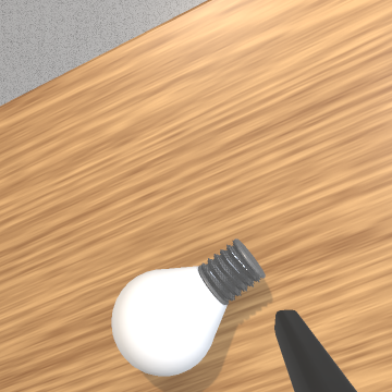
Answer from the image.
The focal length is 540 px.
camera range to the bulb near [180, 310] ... 0.267 metres
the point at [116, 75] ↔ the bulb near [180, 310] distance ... 0.144 metres
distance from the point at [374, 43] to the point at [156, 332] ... 0.193 metres
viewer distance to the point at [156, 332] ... 0.263 metres
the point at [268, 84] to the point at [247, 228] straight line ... 0.082 metres
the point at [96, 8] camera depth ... 1.162 metres
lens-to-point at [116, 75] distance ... 0.318 metres
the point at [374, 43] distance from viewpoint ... 0.301 metres
